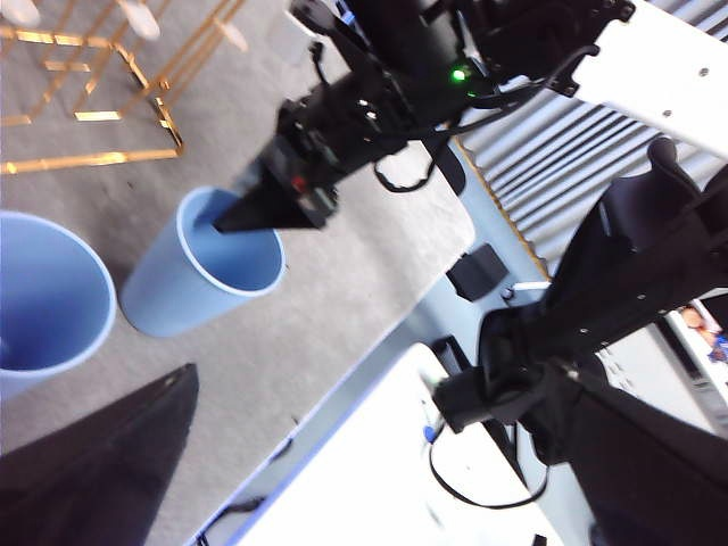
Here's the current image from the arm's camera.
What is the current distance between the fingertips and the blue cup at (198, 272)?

It measures 21.9 cm.

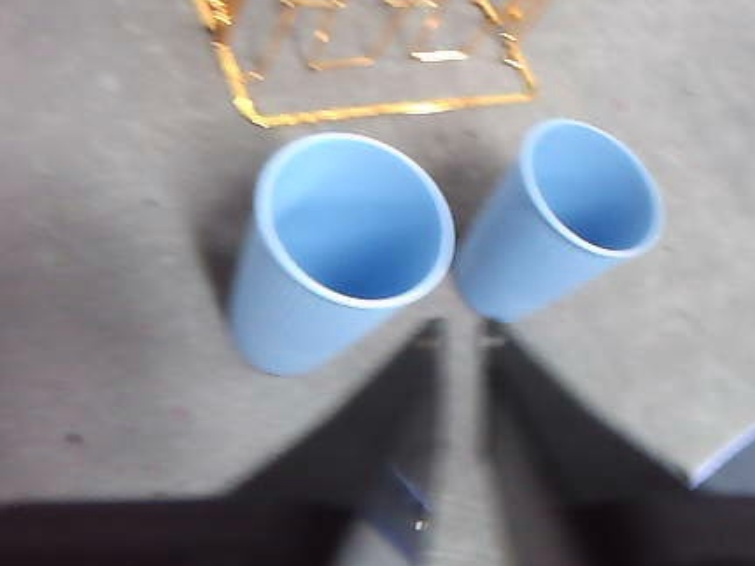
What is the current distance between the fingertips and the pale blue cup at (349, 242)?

It measures 26.5 cm.

